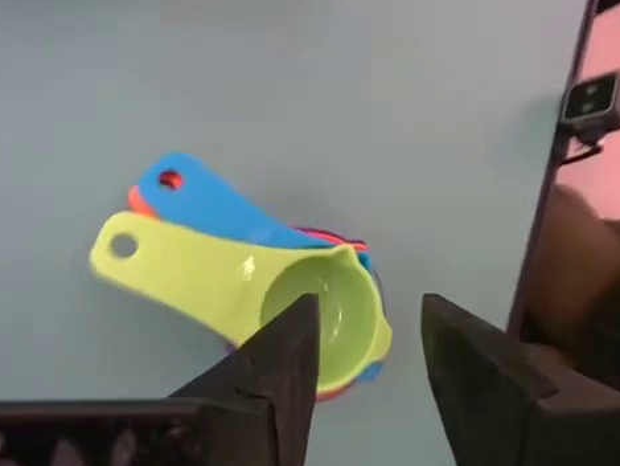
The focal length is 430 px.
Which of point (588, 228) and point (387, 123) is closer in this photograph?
point (387, 123)

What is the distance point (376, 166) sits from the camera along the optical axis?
0.975 ft

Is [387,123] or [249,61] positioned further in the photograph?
[387,123]

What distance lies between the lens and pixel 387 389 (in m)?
0.29

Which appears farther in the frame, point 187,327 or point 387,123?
point 387,123

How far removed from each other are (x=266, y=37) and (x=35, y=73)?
0.419 feet

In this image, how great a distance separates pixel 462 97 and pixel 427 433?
0.844 feet

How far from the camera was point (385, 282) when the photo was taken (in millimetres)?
293

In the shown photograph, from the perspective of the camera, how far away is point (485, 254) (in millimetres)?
336

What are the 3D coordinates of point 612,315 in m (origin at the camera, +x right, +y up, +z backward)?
(0.498, -0.136, -0.673)

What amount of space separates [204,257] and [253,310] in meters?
0.03

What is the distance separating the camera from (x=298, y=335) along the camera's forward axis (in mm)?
80

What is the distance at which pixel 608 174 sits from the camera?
184.9 cm

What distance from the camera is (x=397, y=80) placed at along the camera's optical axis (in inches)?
12.21

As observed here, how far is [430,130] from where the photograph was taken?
0.32 meters

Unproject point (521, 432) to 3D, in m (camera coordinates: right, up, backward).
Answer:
(0.030, -0.028, -0.059)

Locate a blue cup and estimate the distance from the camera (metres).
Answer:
(192, 191), 0.185 metres

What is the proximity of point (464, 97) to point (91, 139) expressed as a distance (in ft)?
0.88
